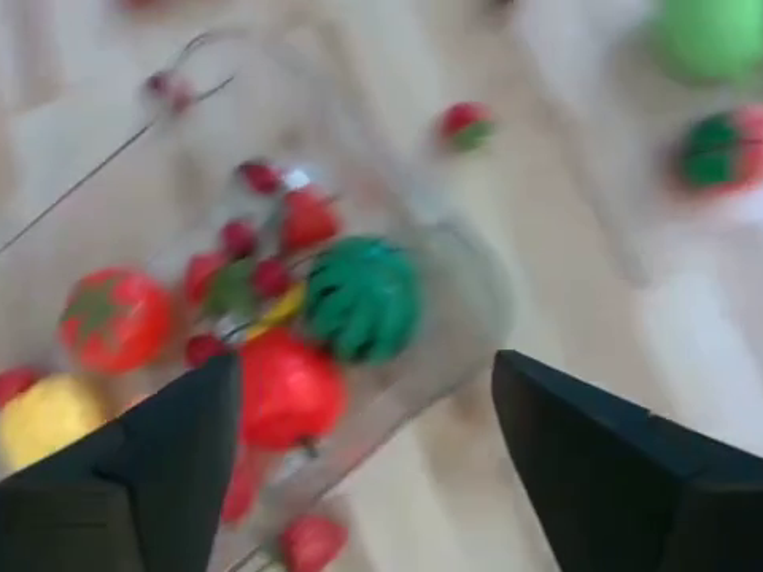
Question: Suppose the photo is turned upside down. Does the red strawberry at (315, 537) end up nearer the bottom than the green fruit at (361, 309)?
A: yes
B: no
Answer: B: no

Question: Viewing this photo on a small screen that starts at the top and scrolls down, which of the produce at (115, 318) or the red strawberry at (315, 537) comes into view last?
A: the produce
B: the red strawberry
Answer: B: the red strawberry

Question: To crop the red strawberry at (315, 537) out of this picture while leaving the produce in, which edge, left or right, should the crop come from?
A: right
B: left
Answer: A: right

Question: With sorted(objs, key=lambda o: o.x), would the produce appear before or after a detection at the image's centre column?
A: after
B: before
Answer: B: before

